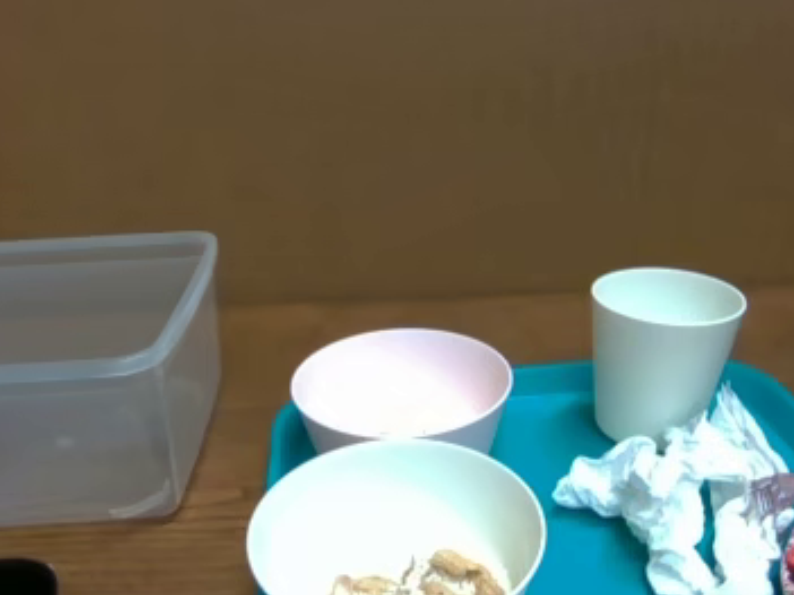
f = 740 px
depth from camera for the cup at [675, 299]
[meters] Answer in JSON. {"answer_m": 0.402}
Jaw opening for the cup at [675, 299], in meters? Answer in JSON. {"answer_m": 0.065}
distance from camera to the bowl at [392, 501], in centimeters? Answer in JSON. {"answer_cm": 33.1}
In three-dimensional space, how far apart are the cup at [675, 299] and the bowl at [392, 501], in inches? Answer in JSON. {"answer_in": 7.8}
